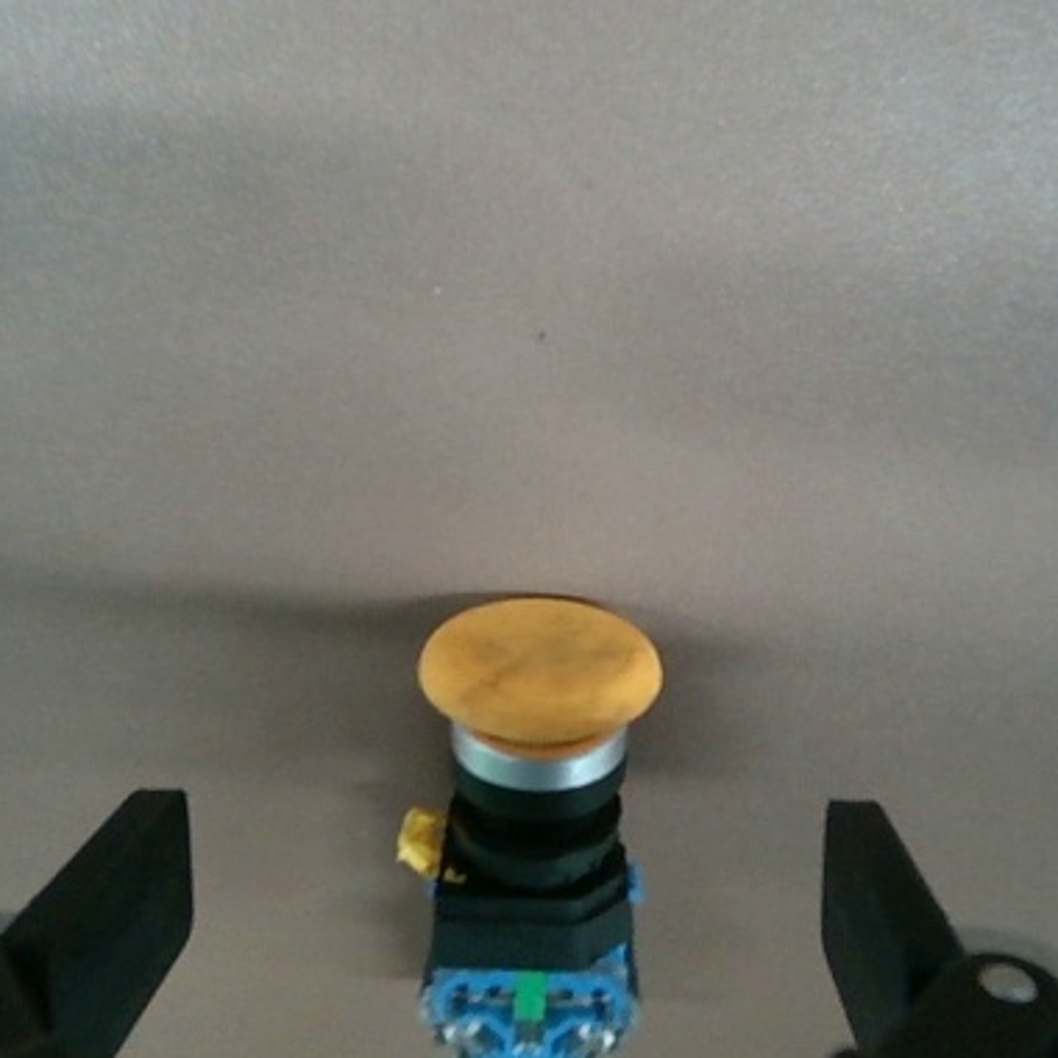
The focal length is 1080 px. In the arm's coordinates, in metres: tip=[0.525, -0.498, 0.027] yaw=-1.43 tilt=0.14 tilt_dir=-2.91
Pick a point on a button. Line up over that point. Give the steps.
Button: at (533, 858)
Where the gripper would land: (511, 827)
Error right in the picture ≈ 0.003 m
Error up in the picture ≈ -0.006 m
Picture right, in the arm's axes = (cos(yaw), sin(yaw)) = (cos(-1.43), sin(-1.43)) = (0.140, -0.990)
Picture up, in the arm's axes = (-sin(yaw), cos(yaw)) = (0.990, 0.140)
Move = error right × picture right + error up × picture up = 0.003 × (0.140, -0.990) + (-0.006) × (0.990, 0.140) = (-0.006, -0.004) m
Goal = tip + move = (0.525, -0.498) + (-0.006, -0.004) = (0.519, -0.502) m
Distance to move = √((-0.006)² + (-0.004)²) = 0.007 m
Already lined up (within 0.02 m)? 0.007 < 0.02, so yes
